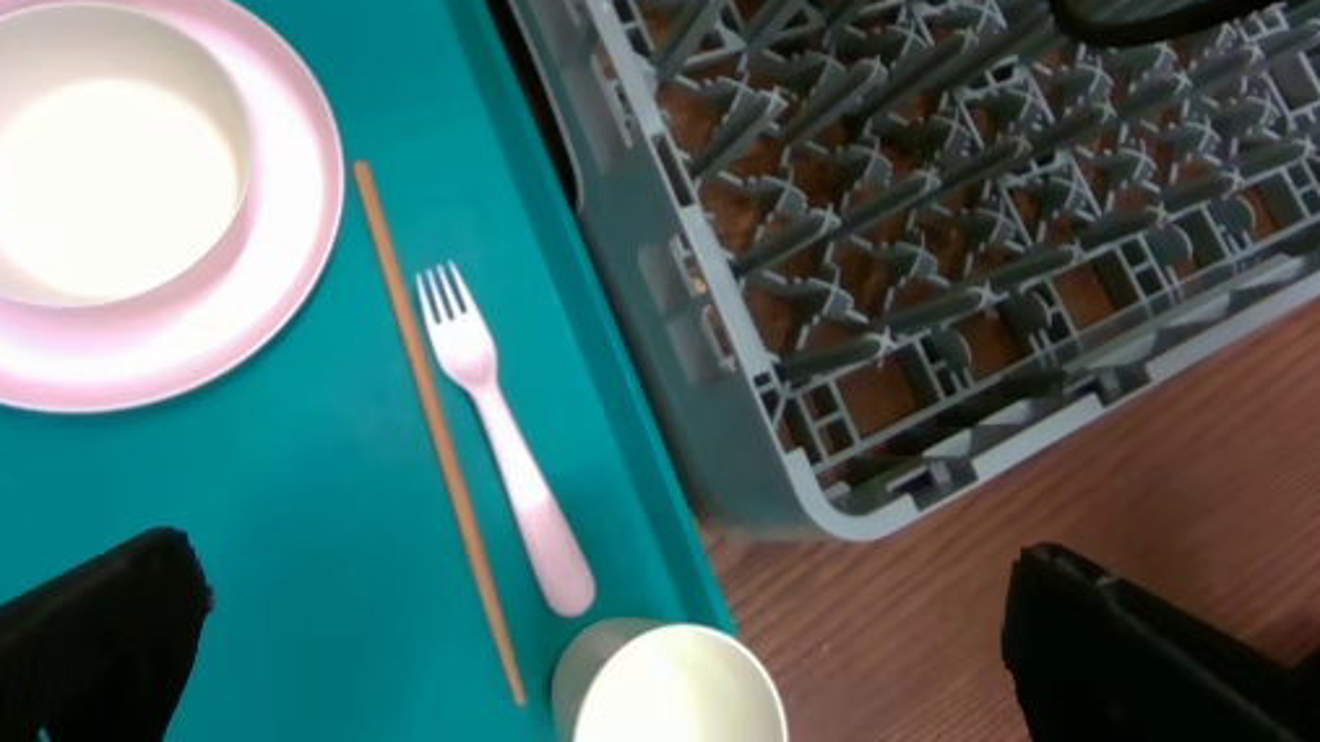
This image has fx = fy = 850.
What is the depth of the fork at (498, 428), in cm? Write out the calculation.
Physical size ≈ 16.2 cm
Opposite edges: (430, 269), (578, 613)
Apparent size = sqrt((578 - 430)^2 + (613 - 269)^2) = 374 px
Distance = focal length * physical size / apparent size = 850 * 16.2 / 374 = 36.8 cm
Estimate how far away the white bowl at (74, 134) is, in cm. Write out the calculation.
Physical size ≈ 11.8 cm
Opposite edges: (74, 3), (74, 305)
Apparent size = 305 - 3 = 302 px
Distance = focal length * physical size / apparent size = 850 * 11.8 / 302 = 33.2 cm
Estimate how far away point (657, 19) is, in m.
0.427
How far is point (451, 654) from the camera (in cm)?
34.6
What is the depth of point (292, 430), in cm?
35.0
